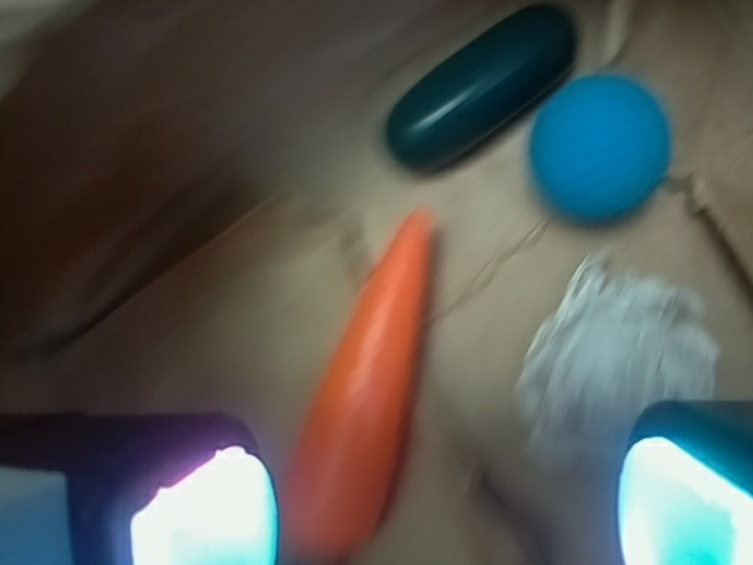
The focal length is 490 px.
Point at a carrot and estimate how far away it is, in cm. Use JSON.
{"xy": [341, 474], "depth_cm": 12.6}
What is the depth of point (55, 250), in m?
0.12
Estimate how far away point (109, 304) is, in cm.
14.9
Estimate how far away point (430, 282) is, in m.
0.15
